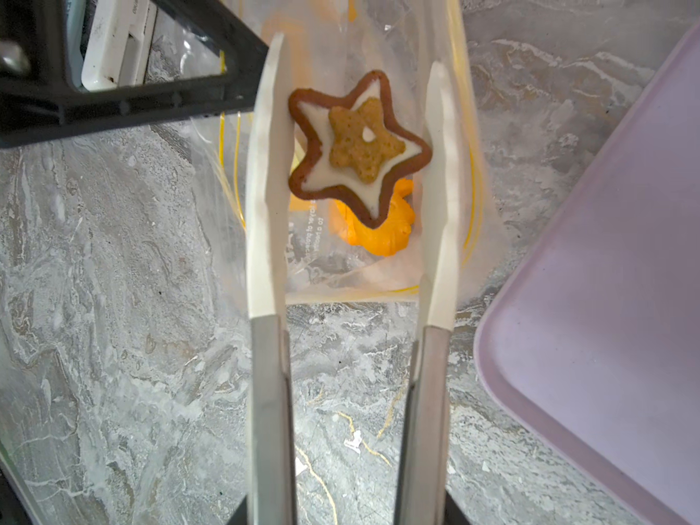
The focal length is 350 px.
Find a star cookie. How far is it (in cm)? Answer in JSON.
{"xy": [356, 146], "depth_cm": 11.2}
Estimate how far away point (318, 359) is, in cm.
24.5
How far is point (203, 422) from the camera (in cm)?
28.2
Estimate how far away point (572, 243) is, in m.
0.189
